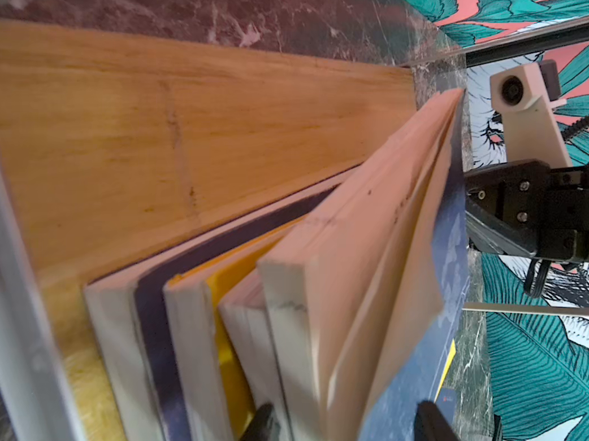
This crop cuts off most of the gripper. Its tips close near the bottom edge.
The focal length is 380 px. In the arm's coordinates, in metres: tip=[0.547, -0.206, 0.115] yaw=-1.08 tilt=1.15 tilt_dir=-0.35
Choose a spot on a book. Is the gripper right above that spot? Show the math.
Book: pixel (126, 309)
Spot straight below the gripper: (340, 424)
Error right in the image ≈ -0.033 m
Error up in the image ≈ 0.027 m
Image right, in the arm's axes = (cos(yaw), sin(yaw)) = (cos(-1.08), sin(-1.08)) = (0.471, -0.882)
Image up, in the arm's axes = (-sin(yaw), cos(yaw)) = (0.882, 0.471)
Move = error right × image right + error up × image up = -0.033 × (0.471, -0.882) + 0.027 × (0.882, 0.471) = (0.008, 0.042) m
Target = tip + move = (0.547, -0.206) + (0.008, 0.042) = (0.555, -0.164) m
Distance to move = √(0.008² + 0.042²) = 0.043 m
Lined up (within 0.02 m)? 0.043 ≥ 0.02, so no
